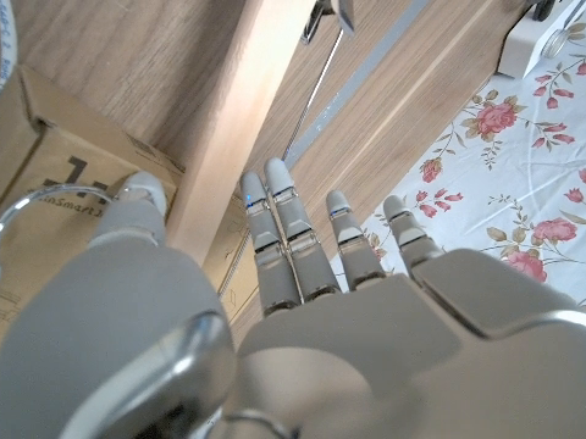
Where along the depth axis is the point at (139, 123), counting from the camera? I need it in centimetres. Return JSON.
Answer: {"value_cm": 18.3}
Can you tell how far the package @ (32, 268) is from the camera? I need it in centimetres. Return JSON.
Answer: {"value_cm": 12.4}
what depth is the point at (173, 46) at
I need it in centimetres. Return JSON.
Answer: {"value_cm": 17.1}
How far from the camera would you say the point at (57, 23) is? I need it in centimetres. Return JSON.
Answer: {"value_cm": 13.5}
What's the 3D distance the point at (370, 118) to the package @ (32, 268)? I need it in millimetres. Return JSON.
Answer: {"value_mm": 338}
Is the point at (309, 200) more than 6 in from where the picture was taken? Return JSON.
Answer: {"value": true}
